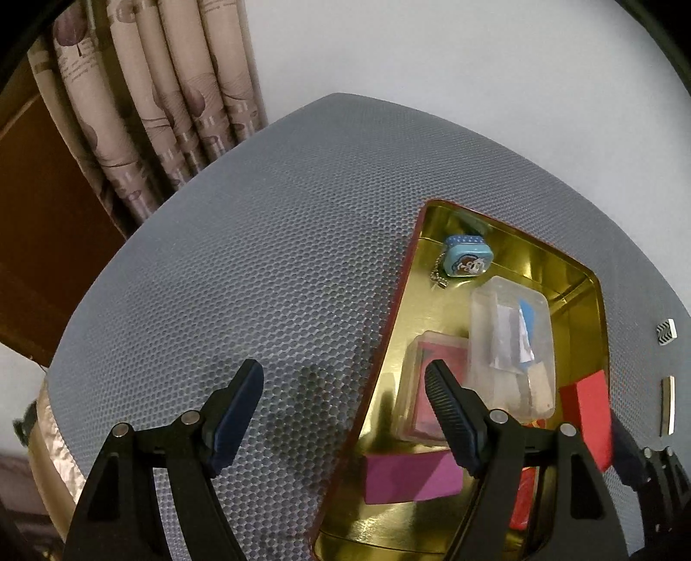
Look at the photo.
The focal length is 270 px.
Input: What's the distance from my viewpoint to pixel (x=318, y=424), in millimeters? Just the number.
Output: 160
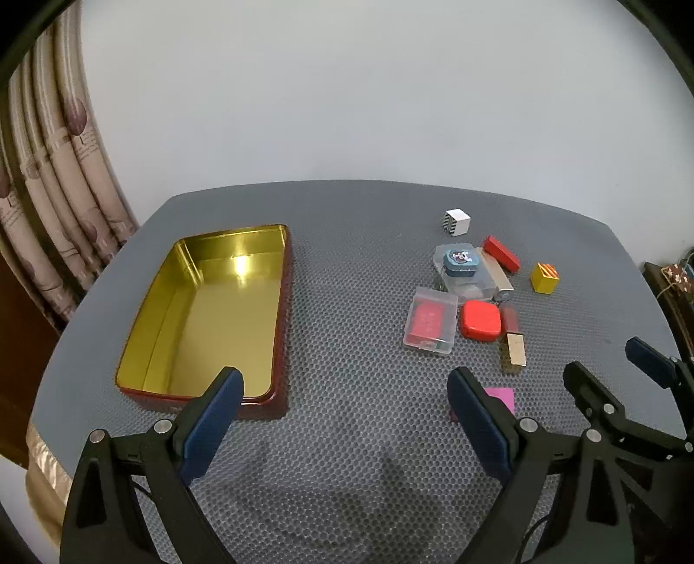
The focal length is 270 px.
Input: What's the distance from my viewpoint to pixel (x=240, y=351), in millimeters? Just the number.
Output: 257
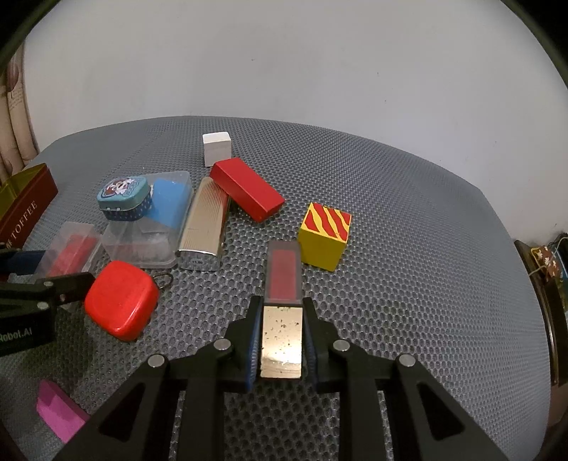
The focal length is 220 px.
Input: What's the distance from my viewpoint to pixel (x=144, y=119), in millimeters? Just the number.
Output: 331
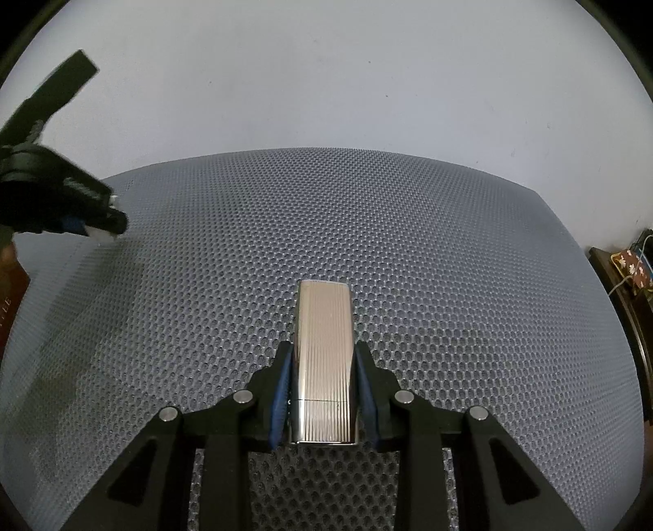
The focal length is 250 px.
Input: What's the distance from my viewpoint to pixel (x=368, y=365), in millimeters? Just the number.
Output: 100
